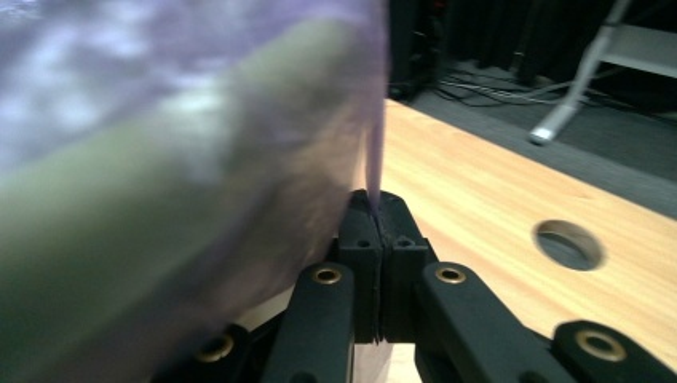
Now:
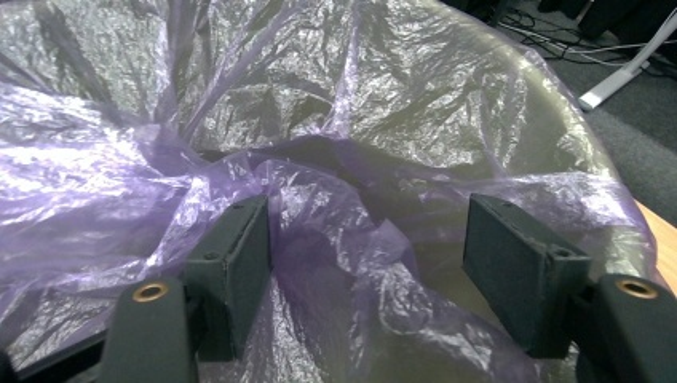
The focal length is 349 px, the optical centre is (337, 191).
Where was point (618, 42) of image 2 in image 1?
[553, 82]
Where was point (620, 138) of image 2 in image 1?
[581, 163]
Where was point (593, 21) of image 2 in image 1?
[526, 70]
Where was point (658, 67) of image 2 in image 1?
[597, 100]
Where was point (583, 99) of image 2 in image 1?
[536, 134]
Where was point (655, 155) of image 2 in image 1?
[618, 174]
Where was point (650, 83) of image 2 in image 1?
[594, 114]
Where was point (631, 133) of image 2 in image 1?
[590, 158]
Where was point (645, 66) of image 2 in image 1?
[585, 100]
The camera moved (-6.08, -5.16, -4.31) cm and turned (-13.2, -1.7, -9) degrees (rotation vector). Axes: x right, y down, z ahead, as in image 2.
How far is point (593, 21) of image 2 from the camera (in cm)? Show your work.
Match in image 1: (526, 70)
Lens distortion: small
Without the rotation = (526, 70) rotated by (13.2, 1.7, 9) degrees = (587, 5)
Shift in y = 5 − 21 = -16 px
Pixels from centre = 5 − 191 = -186 px
Depth = (focal length × move down − pixels from centre × move ahead) ÷ shift = (349 × (-5.16) − (-186) × (-4.31)) ÷ (-16) = (-1800.84 − 801.66) ÷ (-16) = -2602.5 ÷ (-16) = 162.7 cm
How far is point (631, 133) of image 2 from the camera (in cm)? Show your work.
Match in image 1: (590, 158)
Lens distortion: small
Without the rotation = (590, 158) rotated by (13.2, 1.7, 9) degrees = (625, 117)
Shift in y = 117 − 133 = -16 px
Pixels from centre = 117 − 191 = -74 px
Depth = (focal length × move down − pixels from centre × move ahead) ÷ shift = (349 × (-5.16) − (-74) × (-4.31)) ÷ (-16) = (-1800.84 − 318.94) ÷ (-16) = -2119.78 ÷ (-16) = 132.5 cm
